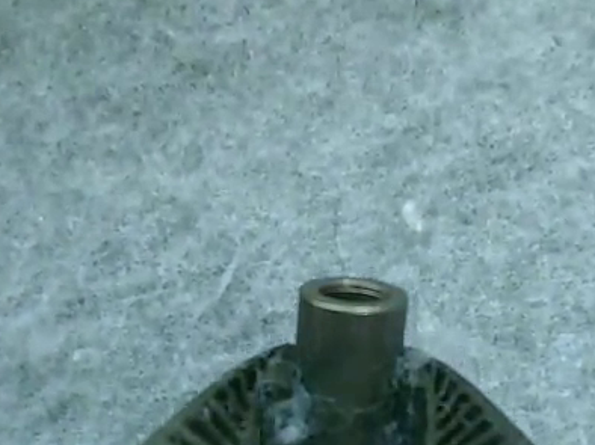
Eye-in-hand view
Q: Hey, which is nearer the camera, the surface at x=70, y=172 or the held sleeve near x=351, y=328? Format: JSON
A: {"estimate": "held sleeve near x=351, y=328"}
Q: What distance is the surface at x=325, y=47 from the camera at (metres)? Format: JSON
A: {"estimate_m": 0.201}
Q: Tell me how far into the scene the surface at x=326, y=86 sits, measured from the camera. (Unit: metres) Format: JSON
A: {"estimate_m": 0.198}
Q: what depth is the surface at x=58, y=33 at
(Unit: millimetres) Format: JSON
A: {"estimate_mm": 225}
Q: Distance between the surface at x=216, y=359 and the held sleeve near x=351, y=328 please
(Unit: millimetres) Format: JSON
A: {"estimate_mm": 92}
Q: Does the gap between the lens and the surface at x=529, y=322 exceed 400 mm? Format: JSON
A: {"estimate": false}
